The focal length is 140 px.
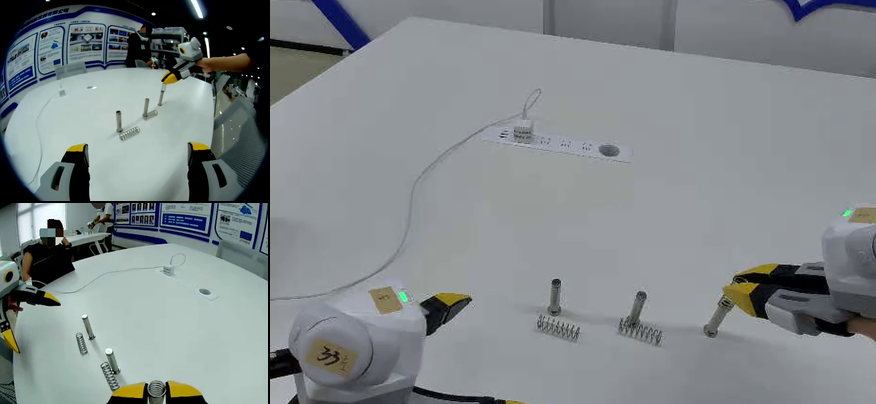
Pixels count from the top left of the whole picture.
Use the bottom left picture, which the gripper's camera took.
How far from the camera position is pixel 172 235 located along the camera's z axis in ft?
8.105

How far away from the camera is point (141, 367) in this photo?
224mm

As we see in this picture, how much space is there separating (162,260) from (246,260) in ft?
2.041

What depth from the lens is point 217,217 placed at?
5.090 ft

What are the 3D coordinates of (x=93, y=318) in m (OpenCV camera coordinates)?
(-0.102, 0.036, 0.340)

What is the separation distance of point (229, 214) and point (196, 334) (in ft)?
6.927

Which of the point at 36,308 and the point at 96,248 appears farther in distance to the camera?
the point at 96,248

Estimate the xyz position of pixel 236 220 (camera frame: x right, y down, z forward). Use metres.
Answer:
(1.339, -1.236, 1.322)

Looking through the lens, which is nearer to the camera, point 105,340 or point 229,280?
point 105,340

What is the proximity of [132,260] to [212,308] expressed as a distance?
0.493 meters

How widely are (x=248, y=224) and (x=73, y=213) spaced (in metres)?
4.401

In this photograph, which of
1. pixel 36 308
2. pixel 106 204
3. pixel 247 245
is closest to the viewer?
pixel 36 308

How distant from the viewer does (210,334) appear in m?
0.274

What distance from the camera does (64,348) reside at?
0.263 metres

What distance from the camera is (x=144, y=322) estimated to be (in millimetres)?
321

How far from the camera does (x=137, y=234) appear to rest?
132.97 inches

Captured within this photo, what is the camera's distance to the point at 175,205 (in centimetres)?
209.2
